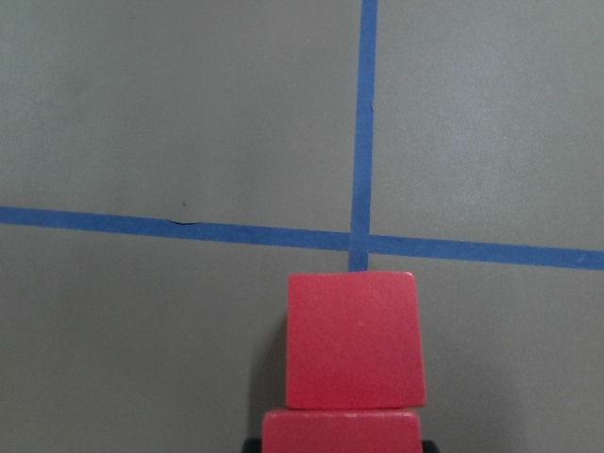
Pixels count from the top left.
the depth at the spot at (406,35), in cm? Around 26.8 cm.
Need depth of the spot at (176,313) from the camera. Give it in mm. Around 222 mm.
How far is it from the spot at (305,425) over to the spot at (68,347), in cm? Around 14.2 cm.
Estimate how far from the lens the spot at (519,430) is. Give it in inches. Around 7.7 in.
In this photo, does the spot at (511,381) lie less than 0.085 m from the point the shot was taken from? No.
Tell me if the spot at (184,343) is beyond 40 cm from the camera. No.
